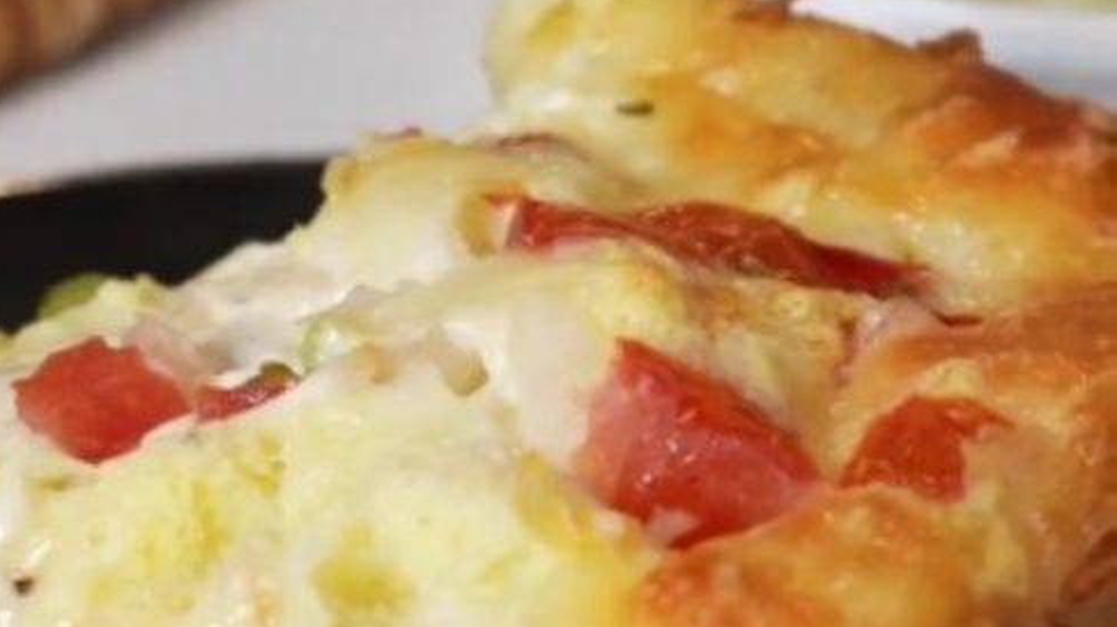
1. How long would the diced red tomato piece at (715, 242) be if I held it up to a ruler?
3.1 cm
